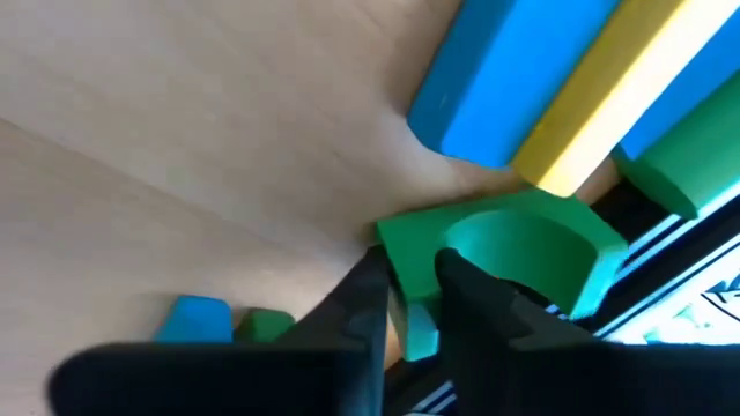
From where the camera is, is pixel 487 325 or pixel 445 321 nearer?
pixel 487 325

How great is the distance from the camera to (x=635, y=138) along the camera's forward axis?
0.352ft

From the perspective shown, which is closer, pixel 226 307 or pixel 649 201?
pixel 226 307

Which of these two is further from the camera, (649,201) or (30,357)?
(649,201)

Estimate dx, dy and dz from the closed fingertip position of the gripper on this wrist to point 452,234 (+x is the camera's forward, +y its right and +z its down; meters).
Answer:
(0.004, 0.015, -0.010)

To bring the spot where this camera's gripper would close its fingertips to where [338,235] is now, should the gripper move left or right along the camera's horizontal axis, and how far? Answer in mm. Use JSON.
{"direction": "left", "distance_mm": 20}

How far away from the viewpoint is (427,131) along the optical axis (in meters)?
0.093

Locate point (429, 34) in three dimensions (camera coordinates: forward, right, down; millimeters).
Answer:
(88, 14, -41)

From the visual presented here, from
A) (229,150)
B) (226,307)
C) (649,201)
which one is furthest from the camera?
(649,201)

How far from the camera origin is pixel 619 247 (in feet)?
0.346

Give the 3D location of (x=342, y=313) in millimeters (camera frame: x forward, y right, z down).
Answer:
(67, -5, 19)

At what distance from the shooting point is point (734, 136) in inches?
4.03

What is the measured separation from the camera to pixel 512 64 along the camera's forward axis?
0.084m

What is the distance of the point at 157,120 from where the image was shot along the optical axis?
0.265 feet

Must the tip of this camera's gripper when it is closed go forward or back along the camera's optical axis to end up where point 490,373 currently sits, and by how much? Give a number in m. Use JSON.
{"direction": "back", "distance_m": 0.043}

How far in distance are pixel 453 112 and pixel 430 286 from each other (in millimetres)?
42

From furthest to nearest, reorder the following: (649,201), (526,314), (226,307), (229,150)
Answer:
(649,201), (226,307), (229,150), (526,314)

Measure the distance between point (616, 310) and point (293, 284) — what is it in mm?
138

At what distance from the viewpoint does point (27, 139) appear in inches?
2.95

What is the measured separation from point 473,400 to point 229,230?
7.4cm

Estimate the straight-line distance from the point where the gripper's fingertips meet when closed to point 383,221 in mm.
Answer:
17

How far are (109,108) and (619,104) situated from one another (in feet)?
0.371

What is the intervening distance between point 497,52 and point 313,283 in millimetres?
88

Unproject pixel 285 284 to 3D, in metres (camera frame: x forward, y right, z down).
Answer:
(0.122, -0.028, 0.026)

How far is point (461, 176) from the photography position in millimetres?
118

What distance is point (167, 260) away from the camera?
0.337 ft
